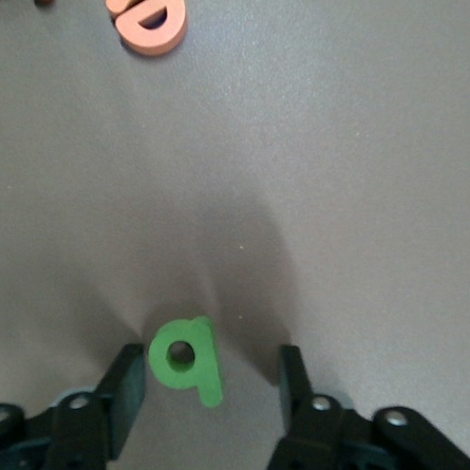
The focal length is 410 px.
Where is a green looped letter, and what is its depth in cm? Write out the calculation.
Location: (177, 375)
Endpoints: (152, 370), (217, 360)
Span in the image = sqrt((217 - 152)^2 + (370 - 360)^2) = 66 px
Physical span ≈ 2.4 cm
Distance from the camera = focal length * physical span / span in the image = 410 * 2.4 / 66 = 14.9 cm
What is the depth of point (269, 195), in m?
0.154
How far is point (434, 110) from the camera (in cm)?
15.6
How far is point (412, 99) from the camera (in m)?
0.156
